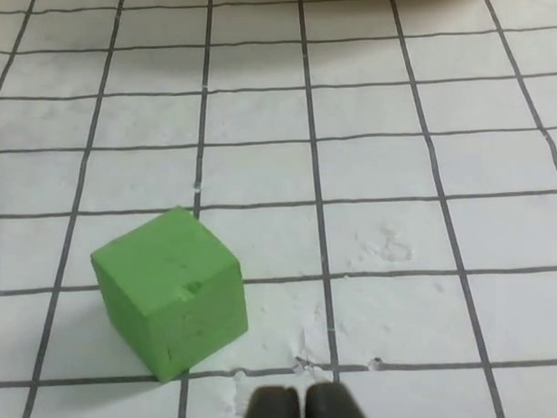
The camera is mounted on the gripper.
Of pixel [441, 130] and pixel [236, 306], which has the smaller depth?
Answer:
pixel [236, 306]
Check: pixel [236, 31] nearer than 20 cm to camera? Return a boolean.
Answer:
false
What's the z-distance of pixel [316, 209] from the camera, in centimetres?
Answer:
31.6
Checking: how far is pixel [441, 130] from pixel [236, 306], in centimetres?
Answer:
13.7
What distance is pixel [133, 171] from the camera at, in centimetres?
Answer:
33.8
Find the depth of pixel [417, 184]. Report lengths in centimetres.
Answer:
32.5
Compute the depth of pixel [184, 118] in camera coordinates. Report lengths in centimetres.
Answer:
36.3
